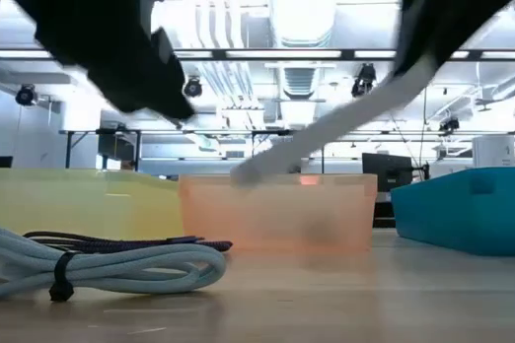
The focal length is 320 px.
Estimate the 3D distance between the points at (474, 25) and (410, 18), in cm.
3.2
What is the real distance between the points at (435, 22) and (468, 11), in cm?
1.6
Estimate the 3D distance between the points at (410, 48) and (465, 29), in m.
0.03
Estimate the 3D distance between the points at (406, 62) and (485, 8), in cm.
4.3
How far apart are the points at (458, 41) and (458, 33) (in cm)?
0.5
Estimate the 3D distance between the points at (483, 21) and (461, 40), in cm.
1.3
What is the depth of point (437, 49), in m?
0.17
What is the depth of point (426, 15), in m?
0.16
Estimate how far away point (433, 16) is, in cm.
16.3
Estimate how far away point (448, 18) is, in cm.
17.7
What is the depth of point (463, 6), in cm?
16.8
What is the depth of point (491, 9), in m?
0.16
